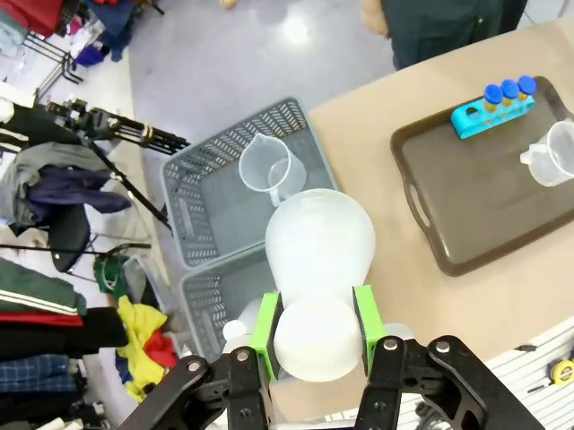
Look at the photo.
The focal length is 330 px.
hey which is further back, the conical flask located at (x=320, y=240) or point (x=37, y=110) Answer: point (x=37, y=110)
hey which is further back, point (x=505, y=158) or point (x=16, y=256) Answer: point (x=16, y=256)
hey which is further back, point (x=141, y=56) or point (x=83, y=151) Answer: point (x=141, y=56)
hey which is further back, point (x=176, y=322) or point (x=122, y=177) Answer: point (x=176, y=322)
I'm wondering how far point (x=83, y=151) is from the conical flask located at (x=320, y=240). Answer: 1.86 m
